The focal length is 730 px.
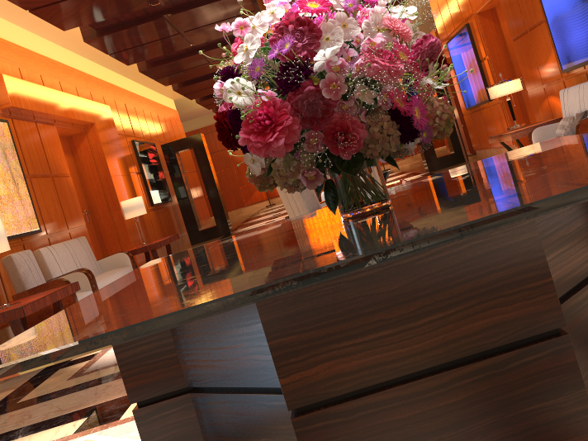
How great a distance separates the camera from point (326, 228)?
184 cm

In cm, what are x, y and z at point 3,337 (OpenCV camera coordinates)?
(-298, 119, 776)

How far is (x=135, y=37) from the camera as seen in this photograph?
32.0 feet

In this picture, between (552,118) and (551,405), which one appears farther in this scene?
(552,118)

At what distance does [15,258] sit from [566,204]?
703 centimetres

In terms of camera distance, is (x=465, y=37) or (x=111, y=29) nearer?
(x=111, y=29)

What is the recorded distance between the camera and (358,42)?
1762 mm

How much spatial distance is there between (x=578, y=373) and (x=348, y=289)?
0.44 m

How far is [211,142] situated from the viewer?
2893 cm

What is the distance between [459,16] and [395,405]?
1293cm

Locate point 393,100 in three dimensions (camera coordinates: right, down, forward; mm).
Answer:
(243, -293, 1763)

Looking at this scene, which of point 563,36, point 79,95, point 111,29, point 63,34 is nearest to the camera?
point 563,36

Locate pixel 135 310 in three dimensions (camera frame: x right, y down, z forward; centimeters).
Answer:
(-29, 16, 135)

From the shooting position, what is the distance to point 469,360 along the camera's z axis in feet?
4.34

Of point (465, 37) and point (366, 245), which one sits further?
point (465, 37)

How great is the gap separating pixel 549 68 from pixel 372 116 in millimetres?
8639

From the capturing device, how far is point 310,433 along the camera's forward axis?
1329 mm

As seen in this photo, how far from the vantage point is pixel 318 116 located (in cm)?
172

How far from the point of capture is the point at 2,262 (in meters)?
7.36

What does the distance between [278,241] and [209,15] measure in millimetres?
8385

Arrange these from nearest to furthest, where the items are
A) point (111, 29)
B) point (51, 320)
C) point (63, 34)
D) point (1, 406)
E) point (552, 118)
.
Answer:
point (51, 320)
point (1, 406)
point (111, 29)
point (552, 118)
point (63, 34)

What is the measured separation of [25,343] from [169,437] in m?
0.51

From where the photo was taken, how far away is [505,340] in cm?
131
